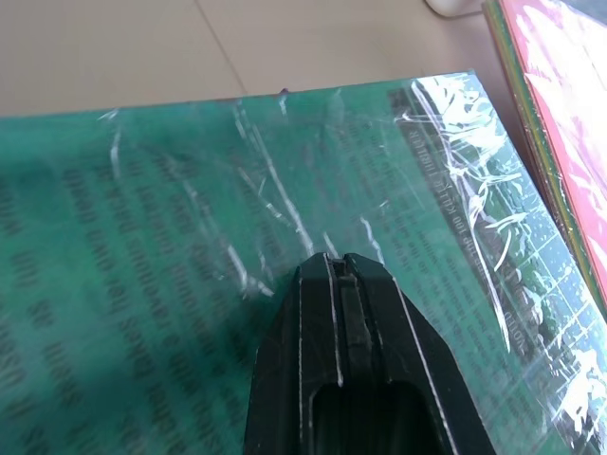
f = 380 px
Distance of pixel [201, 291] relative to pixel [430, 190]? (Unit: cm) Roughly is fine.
Around 9 cm
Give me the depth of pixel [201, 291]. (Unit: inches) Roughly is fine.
Around 3 in
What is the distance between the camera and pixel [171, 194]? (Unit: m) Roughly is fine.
Around 0.09 m
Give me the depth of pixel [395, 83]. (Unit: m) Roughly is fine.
Around 0.15 m
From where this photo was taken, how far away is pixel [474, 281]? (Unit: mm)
Around 126 mm
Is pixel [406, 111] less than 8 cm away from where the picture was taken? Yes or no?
No
